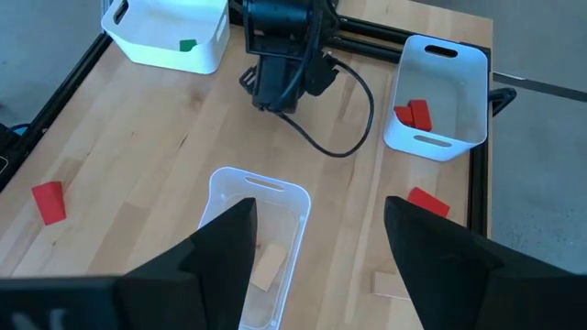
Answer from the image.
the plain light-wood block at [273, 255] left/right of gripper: left
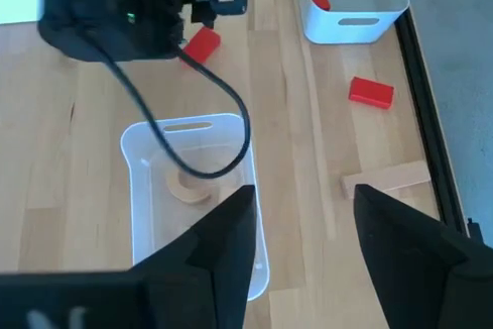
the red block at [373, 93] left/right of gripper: right
